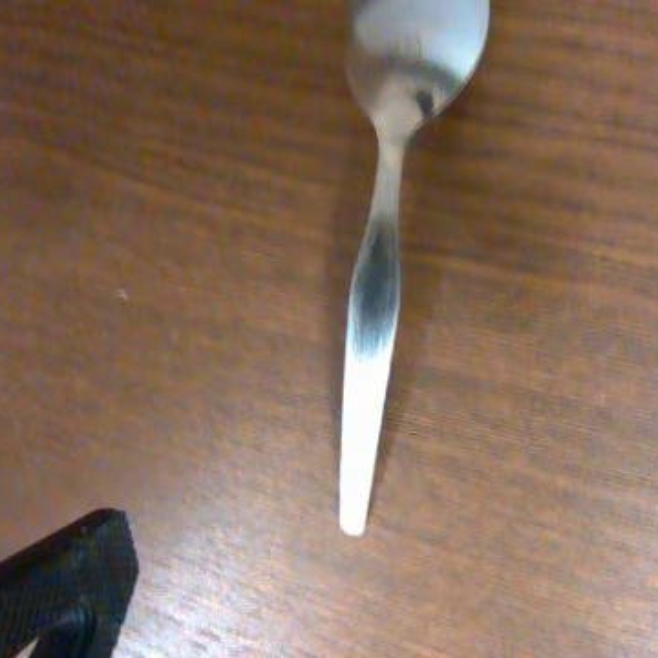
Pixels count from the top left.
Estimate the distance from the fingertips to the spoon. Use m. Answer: 0.093 metres.
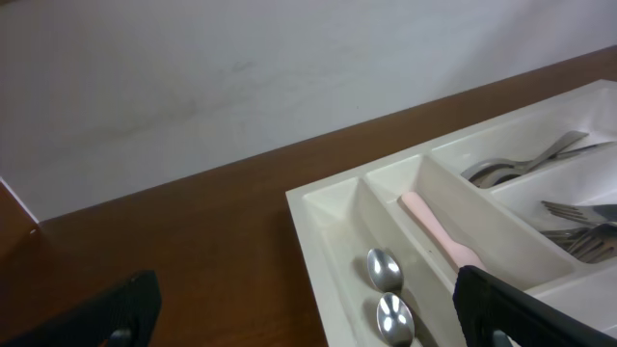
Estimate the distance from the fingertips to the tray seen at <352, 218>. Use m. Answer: 0.283 metres.
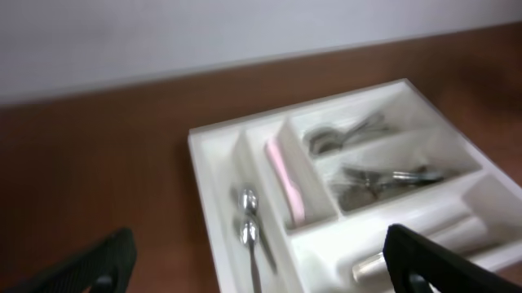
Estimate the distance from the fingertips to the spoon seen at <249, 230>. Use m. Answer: 0.283 metres.
